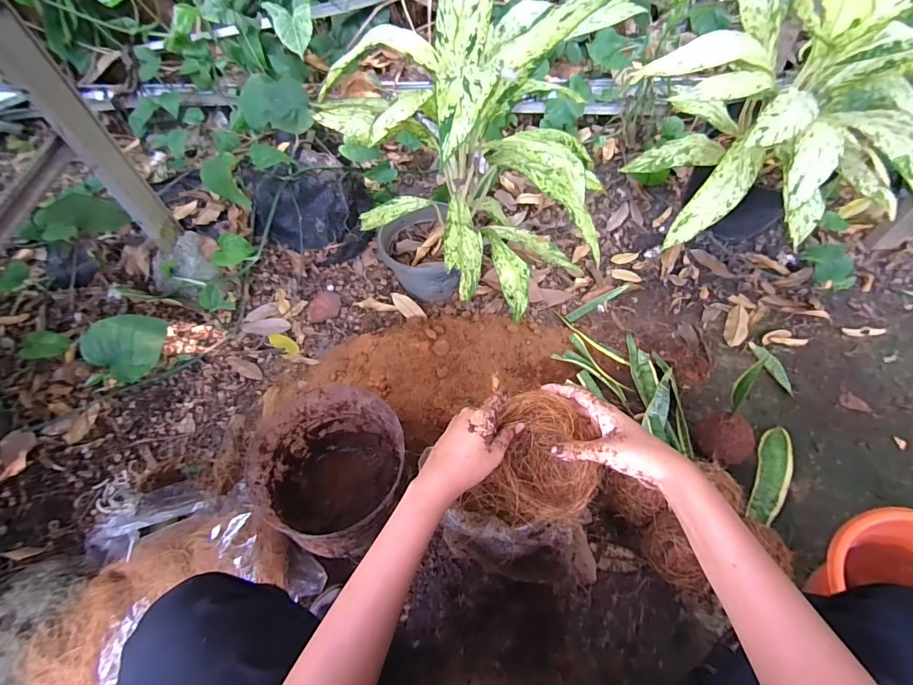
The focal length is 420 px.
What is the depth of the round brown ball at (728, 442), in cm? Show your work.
Opposite edges: (694, 438), (755, 438)
Actual size ≈ 12.0 cm
Size in the image = 755 − 694 = 61 px
Depth = focal length × actual size / size in the image = 420 × 12.0 / 61 = 82.6 cm
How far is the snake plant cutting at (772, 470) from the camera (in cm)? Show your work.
Opposite edges: (781, 426), (764, 524)
Actual size ≈ 19.1 cm
Size in the image = √((781 − 764)² + (524 − 426)²) = 99 px
Depth = focal length × actual size / size in the image = 420 × 19.1 / 99 = 81.0 cm
